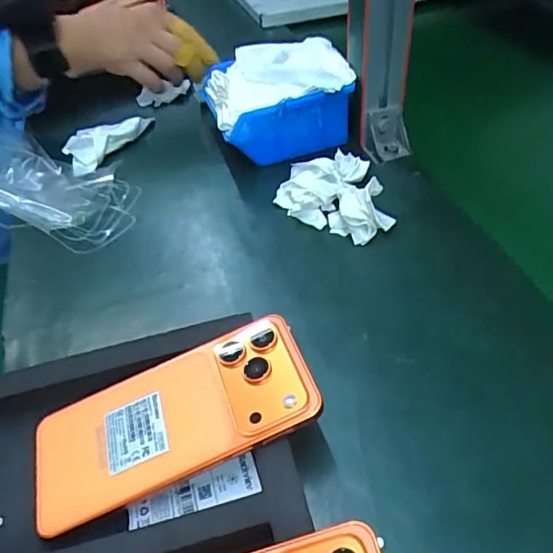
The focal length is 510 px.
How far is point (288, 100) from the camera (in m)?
0.490
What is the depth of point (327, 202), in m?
0.446
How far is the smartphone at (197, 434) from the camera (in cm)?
29.2
